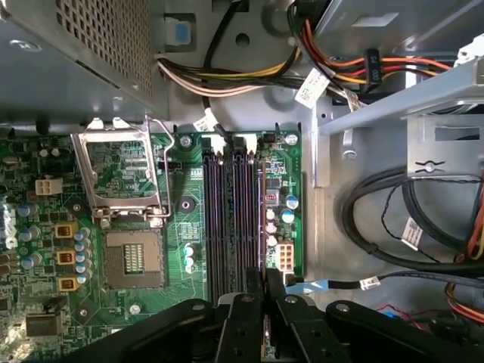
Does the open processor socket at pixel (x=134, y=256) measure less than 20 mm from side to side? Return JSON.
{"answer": false}

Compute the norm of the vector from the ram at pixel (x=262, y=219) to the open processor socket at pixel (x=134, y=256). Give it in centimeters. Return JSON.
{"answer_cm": 9.3}

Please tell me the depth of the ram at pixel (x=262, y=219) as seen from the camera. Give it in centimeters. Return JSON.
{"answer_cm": 20.1}

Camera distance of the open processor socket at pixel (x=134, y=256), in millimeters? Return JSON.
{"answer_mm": 208}

